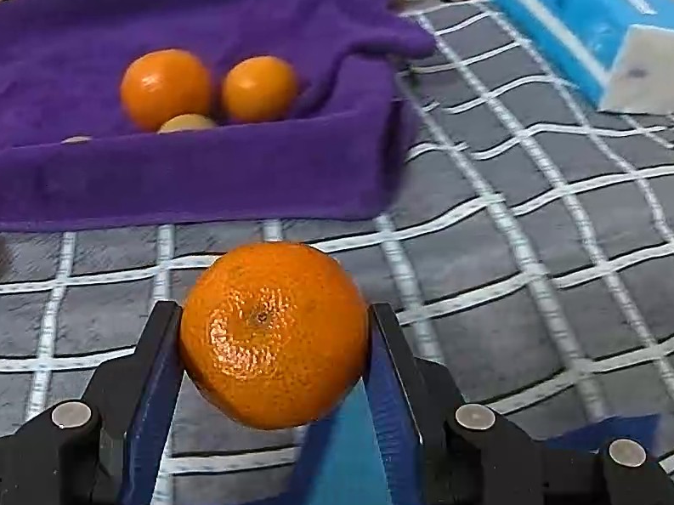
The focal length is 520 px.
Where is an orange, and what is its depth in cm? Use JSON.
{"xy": [274, 334], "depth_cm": 9.9}
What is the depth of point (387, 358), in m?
0.094
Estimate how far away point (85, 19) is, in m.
0.349
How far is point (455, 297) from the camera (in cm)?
16.4
